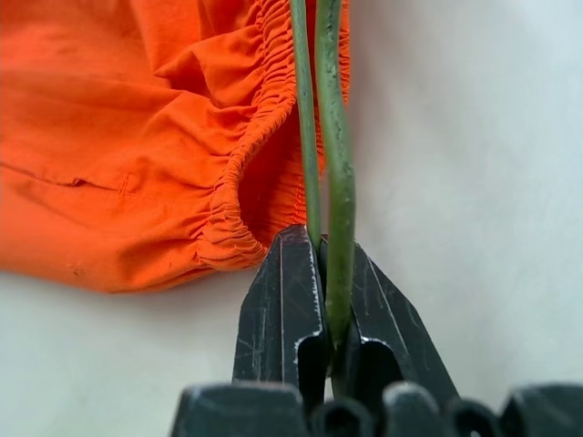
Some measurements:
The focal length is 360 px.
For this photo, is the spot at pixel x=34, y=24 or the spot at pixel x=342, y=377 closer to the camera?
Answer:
spot at pixel x=342, y=377
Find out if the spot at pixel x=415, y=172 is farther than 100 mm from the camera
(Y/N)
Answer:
Y
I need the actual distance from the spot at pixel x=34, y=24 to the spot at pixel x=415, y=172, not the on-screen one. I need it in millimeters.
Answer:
204
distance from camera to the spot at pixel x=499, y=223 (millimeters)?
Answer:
143
